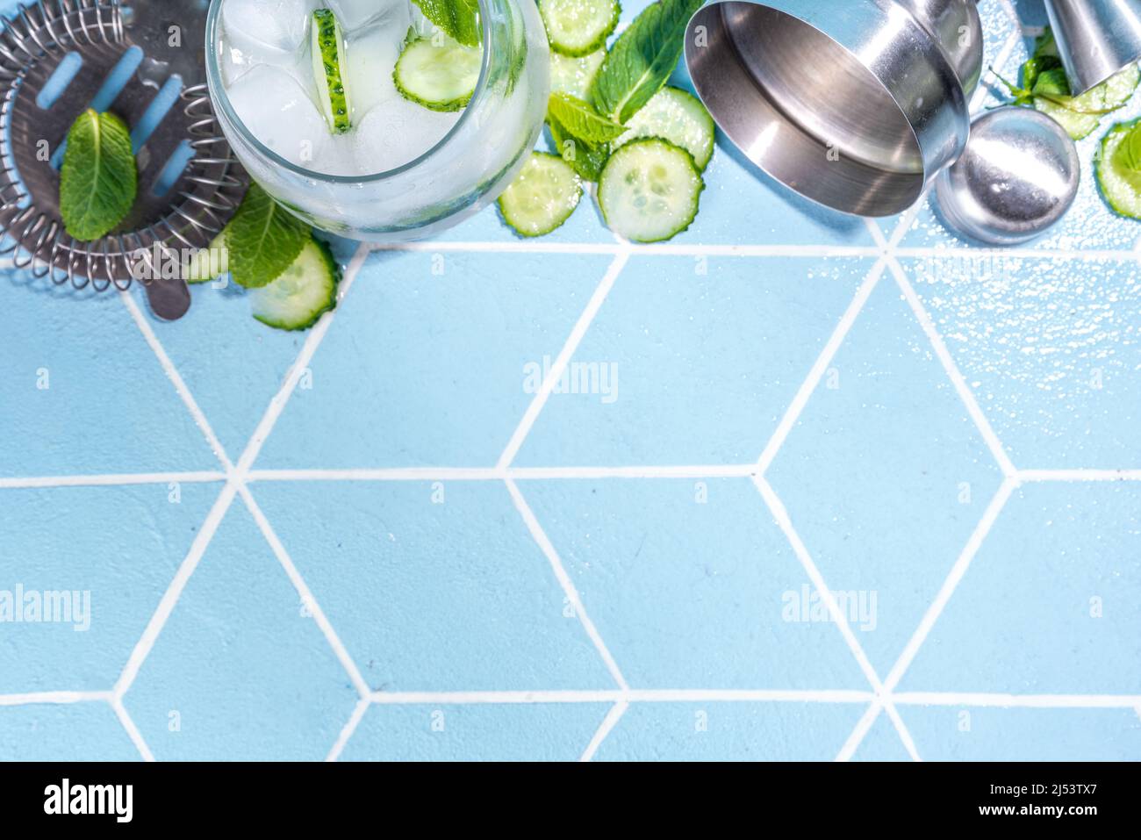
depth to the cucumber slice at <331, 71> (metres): 0.38
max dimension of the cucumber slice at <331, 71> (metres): 0.04
